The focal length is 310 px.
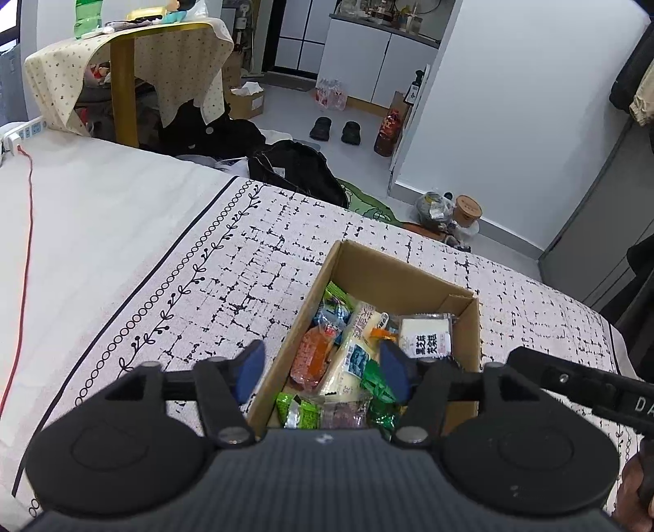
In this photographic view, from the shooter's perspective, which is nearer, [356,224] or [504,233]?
[356,224]

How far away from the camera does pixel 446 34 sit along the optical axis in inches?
34.10

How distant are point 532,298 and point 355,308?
0.334m

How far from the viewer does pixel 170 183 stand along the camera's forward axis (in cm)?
44.5

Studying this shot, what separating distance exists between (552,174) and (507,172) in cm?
24.2

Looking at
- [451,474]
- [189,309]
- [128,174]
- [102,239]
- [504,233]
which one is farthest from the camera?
[504,233]

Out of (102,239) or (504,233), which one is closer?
(102,239)

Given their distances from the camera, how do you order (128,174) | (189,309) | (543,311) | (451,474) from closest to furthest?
(451,474) < (189,309) < (543,311) < (128,174)

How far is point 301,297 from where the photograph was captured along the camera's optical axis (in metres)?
0.354

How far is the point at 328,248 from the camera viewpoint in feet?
1.379

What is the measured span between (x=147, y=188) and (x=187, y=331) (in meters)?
0.285

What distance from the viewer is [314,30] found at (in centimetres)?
219.6

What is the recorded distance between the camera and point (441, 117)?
1090 millimetres

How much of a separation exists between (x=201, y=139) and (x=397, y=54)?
1.663 m

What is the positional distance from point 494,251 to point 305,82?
230.5 centimetres

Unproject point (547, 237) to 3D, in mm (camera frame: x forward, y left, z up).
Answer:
(1274, -1182, 185)

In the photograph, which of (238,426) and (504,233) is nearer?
(238,426)

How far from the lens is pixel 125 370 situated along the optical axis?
236 millimetres

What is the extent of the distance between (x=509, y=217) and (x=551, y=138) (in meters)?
0.466

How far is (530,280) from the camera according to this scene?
446 mm

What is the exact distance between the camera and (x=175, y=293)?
31.8 centimetres

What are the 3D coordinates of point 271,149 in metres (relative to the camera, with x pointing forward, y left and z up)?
(1.051, 0.190, 0.456)

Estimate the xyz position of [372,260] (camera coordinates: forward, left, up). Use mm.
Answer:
(295, -48, 13)
